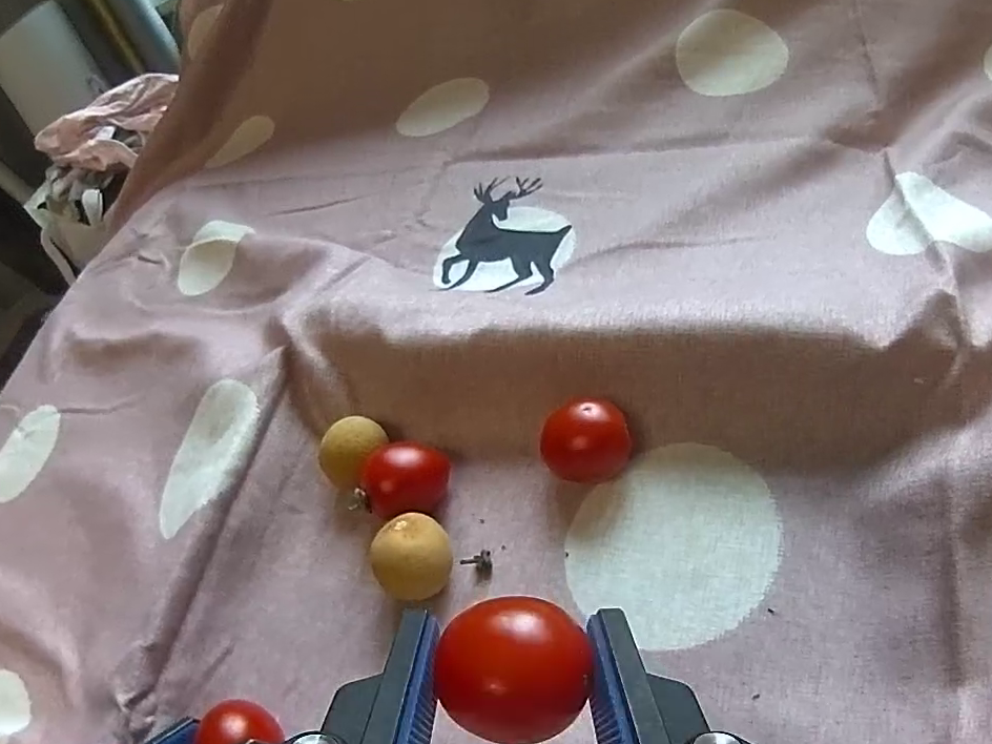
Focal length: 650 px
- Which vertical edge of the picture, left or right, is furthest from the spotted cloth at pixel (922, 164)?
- left
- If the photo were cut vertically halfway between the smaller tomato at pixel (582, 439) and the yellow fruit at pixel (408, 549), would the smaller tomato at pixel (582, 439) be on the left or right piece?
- right
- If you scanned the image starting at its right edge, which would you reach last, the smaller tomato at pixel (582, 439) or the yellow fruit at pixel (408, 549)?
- the yellow fruit
